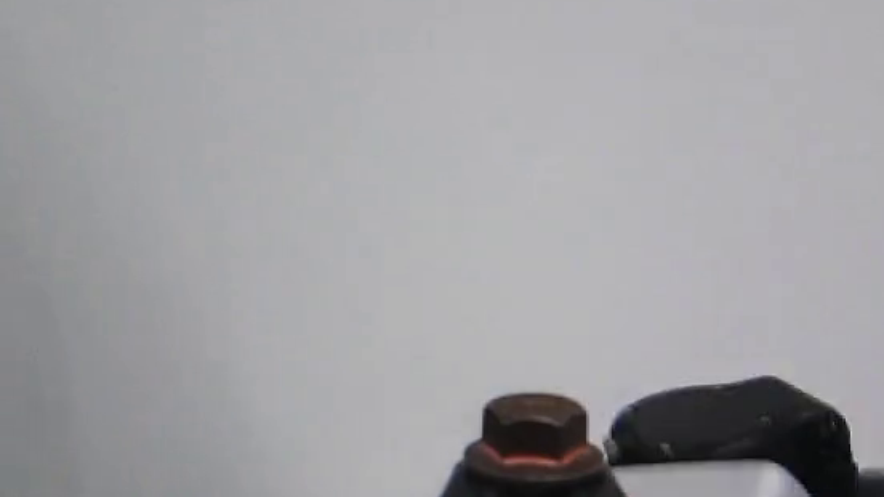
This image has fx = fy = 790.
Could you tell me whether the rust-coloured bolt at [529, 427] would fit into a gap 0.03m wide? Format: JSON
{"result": true}
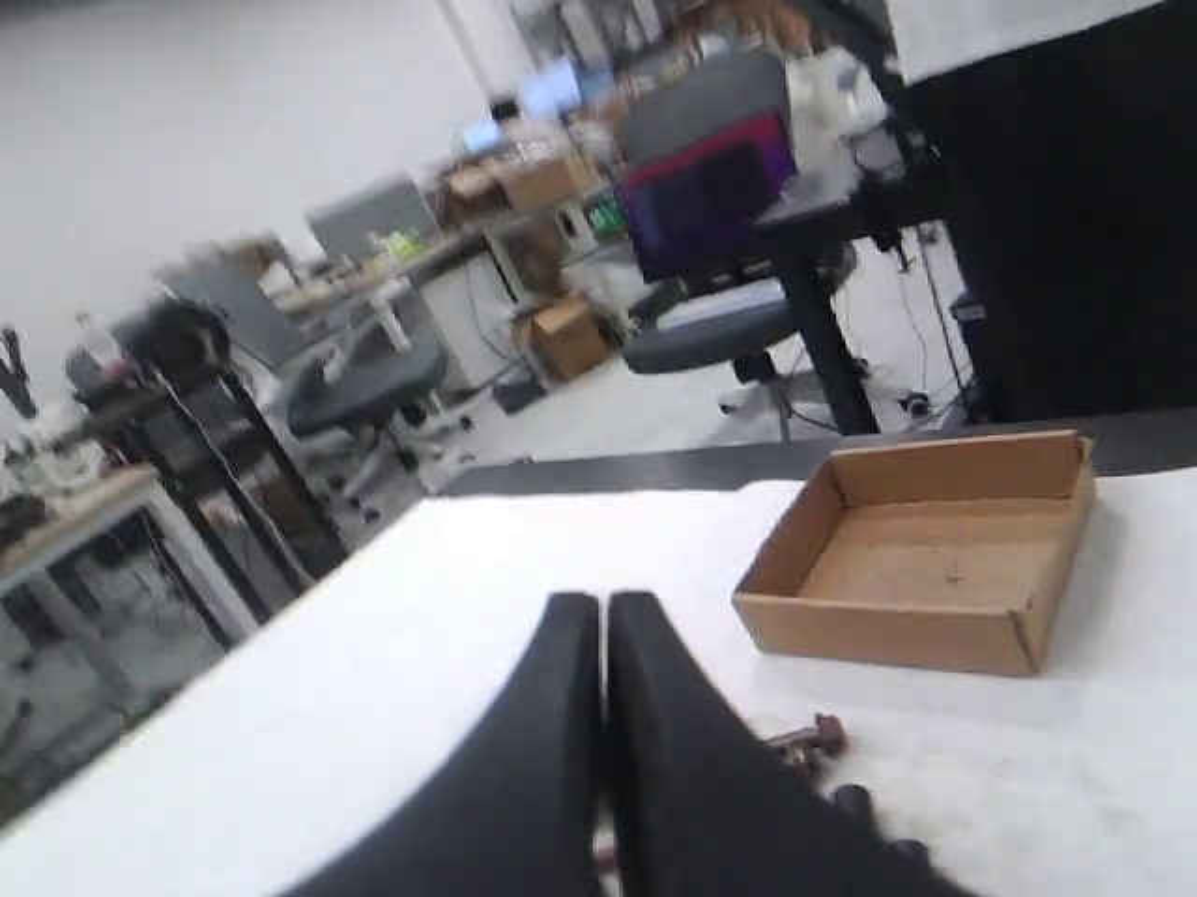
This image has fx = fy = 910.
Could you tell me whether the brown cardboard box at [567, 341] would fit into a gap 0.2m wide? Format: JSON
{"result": false}
